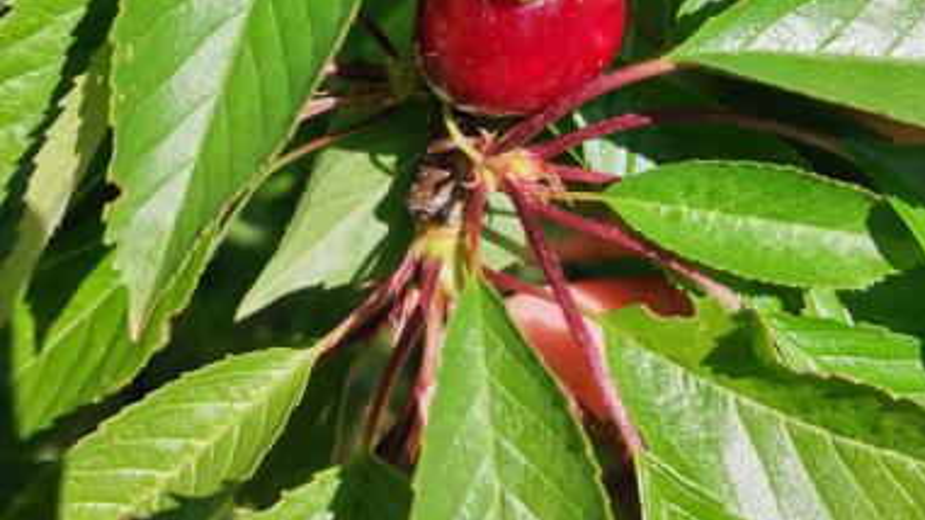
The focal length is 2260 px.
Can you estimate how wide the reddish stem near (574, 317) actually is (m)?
That'd be about 0.002 metres.
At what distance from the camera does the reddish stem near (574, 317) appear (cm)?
About 24.9 centimetres from the camera.
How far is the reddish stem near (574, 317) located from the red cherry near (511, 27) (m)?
Estimated: 0.033 metres.
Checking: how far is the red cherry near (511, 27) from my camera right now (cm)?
24.7 centimetres, roughly.
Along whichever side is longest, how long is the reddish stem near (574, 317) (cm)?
Maybe 3.3 centimetres.
